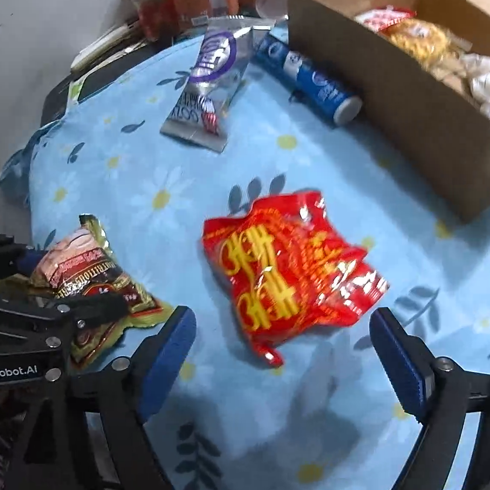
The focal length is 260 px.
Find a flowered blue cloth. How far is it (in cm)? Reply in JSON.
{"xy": [459, 308], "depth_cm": 14.8}
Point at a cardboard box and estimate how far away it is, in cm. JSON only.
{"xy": [395, 116], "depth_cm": 16.2}
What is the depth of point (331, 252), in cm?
13.3
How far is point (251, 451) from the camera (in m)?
0.118
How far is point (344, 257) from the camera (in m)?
0.133
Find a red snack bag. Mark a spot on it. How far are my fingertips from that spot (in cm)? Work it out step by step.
Where the fingertips would meet: at (285, 308), depth ≈ 12.9 cm
Red snack bag: at (289, 274), depth ≈ 12.3 cm
Forward = object depth - fingertip depth = 12.3 - 12.9 = -0.6 cm
Right of the fingertips ≈ 0.2 cm
Down from the fingertips ≈ -1.9 cm
Distance = sqrt(forward^2 + right^2 + down^2) = sqrt((-0.6)^2 + 0.2^2 + (-1.9)^2) = 2.0 cm
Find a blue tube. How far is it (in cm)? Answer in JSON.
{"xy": [310, 78], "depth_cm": 18.4}
